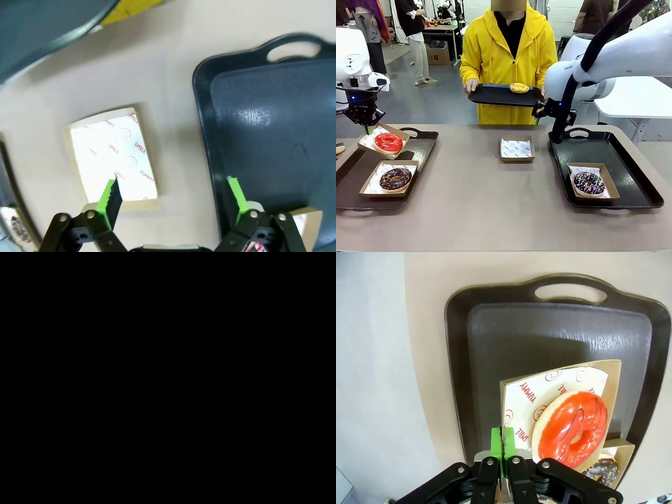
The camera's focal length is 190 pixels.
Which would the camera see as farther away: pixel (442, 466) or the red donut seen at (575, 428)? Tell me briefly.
Pixel (442, 466) lies farther out.
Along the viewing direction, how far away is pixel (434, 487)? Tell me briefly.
It's roughly 7.9 cm from the lens.
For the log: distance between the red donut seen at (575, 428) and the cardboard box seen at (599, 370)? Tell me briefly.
About 5.9 cm, straight-line.
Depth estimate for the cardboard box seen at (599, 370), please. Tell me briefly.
Close to 16.5 cm.
